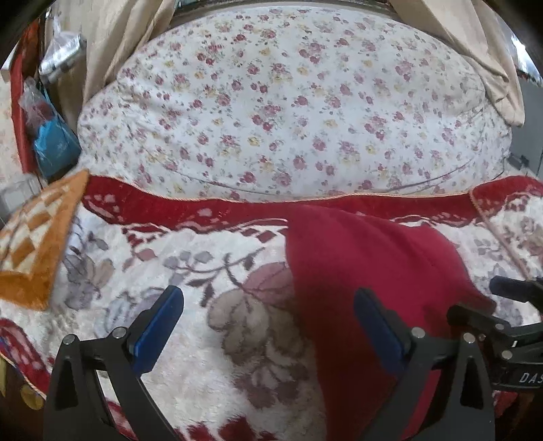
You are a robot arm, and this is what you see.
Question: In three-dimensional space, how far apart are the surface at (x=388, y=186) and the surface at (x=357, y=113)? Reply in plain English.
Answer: The distance from the surface at (x=388, y=186) to the surface at (x=357, y=113) is 0.183 meters.

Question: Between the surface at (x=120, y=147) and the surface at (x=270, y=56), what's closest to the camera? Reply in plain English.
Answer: The surface at (x=120, y=147) and the surface at (x=270, y=56) differ in depth, and the closer of them is the surface at (x=270, y=56).

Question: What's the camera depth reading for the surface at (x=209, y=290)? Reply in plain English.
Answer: The estimated depth of the surface at (x=209, y=290) from the camera is 0.237 meters.

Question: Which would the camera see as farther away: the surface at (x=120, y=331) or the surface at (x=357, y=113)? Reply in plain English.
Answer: Between the surface at (x=120, y=331) and the surface at (x=357, y=113), the one lying at greater depth is the surface at (x=357, y=113).

